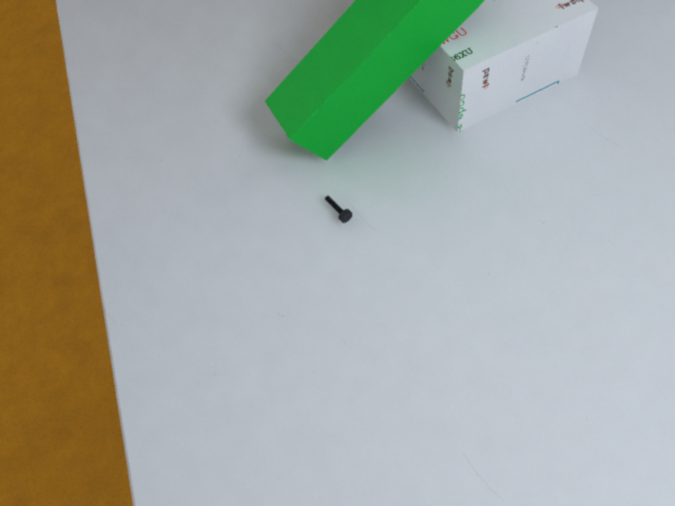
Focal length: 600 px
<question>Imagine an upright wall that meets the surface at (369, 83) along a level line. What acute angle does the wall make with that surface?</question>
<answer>approx. 0°</answer>
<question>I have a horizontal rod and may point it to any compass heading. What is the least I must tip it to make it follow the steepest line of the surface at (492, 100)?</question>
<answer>approx. 90°</answer>
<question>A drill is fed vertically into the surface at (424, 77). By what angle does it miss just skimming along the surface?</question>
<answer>approx. 0°</answer>
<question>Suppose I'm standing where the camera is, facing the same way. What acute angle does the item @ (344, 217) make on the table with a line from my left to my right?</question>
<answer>approx. 52°</answer>
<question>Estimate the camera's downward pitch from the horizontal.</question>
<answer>approx. 59°</answer>
